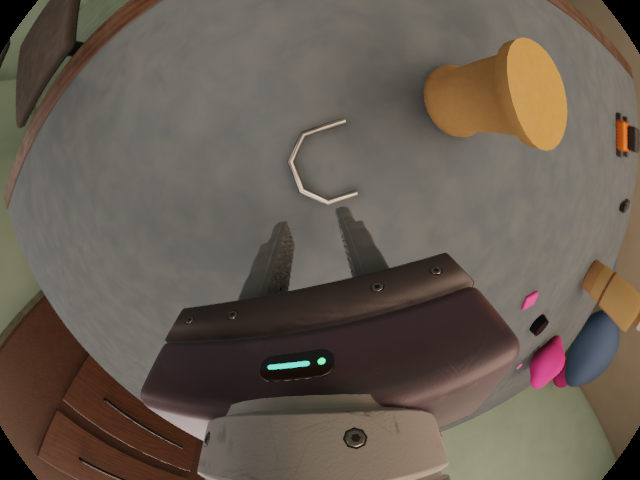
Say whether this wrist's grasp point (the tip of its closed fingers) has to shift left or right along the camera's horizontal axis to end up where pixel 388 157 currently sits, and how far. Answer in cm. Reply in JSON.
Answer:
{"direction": "right", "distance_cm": 7.2}

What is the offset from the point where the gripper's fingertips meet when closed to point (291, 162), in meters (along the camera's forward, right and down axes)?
(0.010, -0.021, -0.061)

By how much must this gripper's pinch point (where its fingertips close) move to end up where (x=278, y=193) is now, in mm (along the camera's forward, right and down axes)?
(30, -36, -36)

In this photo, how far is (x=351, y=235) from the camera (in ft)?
0.417

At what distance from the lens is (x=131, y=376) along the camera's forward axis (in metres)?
0.430

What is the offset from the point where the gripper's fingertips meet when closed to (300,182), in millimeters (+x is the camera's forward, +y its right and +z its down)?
(20, -14, -44)

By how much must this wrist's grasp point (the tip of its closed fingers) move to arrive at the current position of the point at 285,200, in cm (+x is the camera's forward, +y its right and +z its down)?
(3.3, -3.0, -2.9)

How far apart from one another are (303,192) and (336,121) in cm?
7.4

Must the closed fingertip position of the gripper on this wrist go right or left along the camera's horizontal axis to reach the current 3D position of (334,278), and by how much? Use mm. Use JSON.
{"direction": "right", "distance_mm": 22}

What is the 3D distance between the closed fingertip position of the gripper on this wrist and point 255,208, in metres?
0.074

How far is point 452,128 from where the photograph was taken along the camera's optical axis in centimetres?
17.4

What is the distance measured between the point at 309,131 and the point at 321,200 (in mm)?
67

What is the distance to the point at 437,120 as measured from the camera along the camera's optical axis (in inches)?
6.92

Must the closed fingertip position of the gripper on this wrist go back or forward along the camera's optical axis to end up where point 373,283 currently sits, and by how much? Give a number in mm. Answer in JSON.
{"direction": "back", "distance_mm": 116}

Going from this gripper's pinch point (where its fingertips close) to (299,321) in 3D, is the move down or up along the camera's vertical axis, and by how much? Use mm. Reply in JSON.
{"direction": "down", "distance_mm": 34}

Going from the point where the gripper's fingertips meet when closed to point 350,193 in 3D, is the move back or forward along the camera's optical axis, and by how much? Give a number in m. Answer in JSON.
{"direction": "forward", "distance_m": 0.026}

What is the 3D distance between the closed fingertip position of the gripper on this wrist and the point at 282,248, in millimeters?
47

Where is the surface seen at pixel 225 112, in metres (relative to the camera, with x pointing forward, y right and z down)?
(0.176, -0.090, -0.122)

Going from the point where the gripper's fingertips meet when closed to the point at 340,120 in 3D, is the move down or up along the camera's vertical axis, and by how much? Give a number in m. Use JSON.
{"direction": "up", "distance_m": 0.097}
